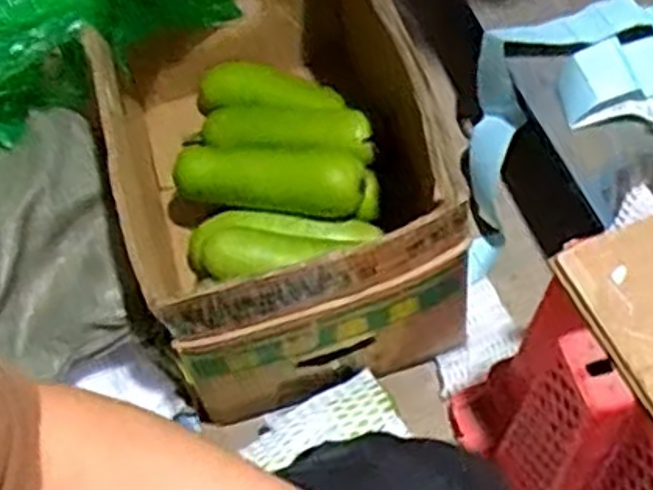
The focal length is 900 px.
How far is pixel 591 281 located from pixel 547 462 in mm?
149

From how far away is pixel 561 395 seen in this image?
0.626 metres

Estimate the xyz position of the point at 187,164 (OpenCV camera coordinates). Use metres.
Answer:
(-0.144, -0.084, 0.922)

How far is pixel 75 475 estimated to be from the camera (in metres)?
0.394

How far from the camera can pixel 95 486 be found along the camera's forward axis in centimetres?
39.2

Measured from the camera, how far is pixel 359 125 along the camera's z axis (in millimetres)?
913

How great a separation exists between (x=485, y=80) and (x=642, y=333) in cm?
41.7

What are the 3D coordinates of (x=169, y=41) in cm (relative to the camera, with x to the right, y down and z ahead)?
(-18.1, -23.4, 101.2)

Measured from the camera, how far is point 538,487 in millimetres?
718

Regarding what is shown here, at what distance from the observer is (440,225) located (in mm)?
705

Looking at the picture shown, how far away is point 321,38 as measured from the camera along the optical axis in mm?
1051

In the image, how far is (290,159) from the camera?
919mm

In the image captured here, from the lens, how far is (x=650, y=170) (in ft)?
2.844

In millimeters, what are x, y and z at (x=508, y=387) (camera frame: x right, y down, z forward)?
(161, 125, 822)
